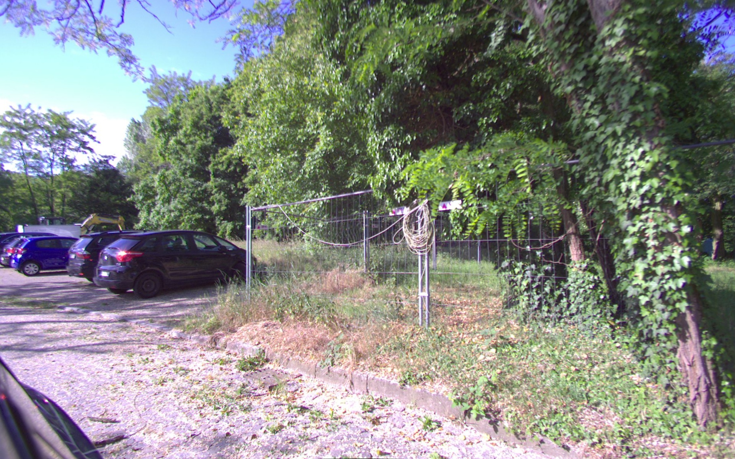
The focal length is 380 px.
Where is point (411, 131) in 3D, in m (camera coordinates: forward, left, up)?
(4.22, -0.55, 1.04)

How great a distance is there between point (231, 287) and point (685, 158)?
33.7 ft

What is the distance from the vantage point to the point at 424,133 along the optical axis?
425cm

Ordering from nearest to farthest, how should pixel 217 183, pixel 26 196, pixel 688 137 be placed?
pixel 688 137 → pixel 217 183 → pixel 26 196

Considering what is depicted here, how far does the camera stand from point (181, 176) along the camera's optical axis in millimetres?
32419

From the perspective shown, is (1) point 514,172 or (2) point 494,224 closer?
(1) point 514,172

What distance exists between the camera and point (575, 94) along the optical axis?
2.79m

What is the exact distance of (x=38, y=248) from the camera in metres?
14.6

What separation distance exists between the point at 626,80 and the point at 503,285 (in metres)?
7.70

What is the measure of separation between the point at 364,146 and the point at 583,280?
11060 mm

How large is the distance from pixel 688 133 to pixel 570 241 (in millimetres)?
2005

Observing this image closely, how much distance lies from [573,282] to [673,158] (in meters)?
2.36

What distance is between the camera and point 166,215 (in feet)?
106

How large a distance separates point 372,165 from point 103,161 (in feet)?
150

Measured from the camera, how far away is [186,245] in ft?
33.5

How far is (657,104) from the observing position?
208 centimetres

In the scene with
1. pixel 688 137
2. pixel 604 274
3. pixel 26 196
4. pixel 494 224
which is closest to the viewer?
pixel 688 137

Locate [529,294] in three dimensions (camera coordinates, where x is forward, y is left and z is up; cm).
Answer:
(819, -359, -139)

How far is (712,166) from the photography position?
205 centimetres

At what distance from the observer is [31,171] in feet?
145

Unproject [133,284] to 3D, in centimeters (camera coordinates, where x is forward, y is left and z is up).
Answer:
(914, 548, -132)

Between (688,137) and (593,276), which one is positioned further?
(593,276)

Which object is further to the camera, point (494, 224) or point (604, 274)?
point (494, 224)
